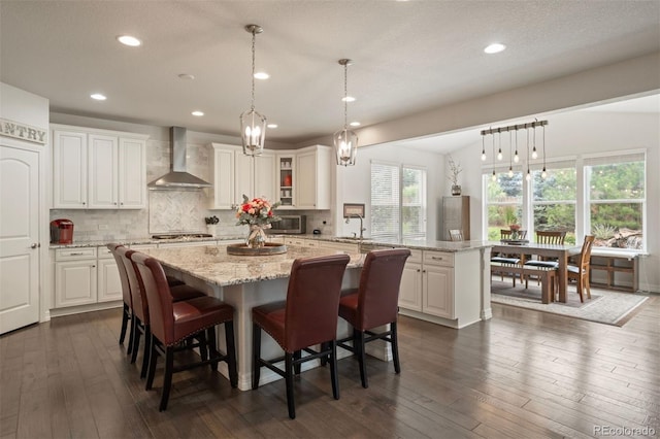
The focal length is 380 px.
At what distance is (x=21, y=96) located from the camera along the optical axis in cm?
421

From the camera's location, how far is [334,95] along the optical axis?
4.48m

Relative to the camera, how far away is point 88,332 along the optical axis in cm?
413

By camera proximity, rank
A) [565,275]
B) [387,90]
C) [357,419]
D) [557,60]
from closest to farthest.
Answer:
[357,419] → [557,60] → [387,90] → [565,275]

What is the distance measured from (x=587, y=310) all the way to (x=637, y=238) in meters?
2.46

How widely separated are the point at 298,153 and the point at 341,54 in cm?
363

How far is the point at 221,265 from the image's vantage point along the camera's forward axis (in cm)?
297

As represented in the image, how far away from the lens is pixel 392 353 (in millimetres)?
3188

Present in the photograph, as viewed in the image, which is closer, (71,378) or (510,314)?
(71,378)

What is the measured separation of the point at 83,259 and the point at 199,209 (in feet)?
6.39

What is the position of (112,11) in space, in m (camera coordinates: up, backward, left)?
(1.41, -2.59, 1.48)

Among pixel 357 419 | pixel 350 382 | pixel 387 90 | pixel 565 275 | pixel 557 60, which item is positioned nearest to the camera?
pixel 357 419

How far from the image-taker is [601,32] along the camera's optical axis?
288 centimetres

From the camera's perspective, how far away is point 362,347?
9.32 feet

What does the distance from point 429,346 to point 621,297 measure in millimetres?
4031

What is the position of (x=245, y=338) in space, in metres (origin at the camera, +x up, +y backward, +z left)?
(-0.87, -2.78, 0.61)

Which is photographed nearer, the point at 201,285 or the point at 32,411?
the point at 32,411

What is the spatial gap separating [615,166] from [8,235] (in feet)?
29.1

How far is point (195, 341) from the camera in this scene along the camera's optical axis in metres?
3.71

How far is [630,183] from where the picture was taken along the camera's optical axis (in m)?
6.45

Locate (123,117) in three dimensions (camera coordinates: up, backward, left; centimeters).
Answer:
(146, -548, 297)

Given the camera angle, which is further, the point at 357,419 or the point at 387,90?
the point at 387,90

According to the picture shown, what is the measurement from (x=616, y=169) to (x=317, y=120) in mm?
5269
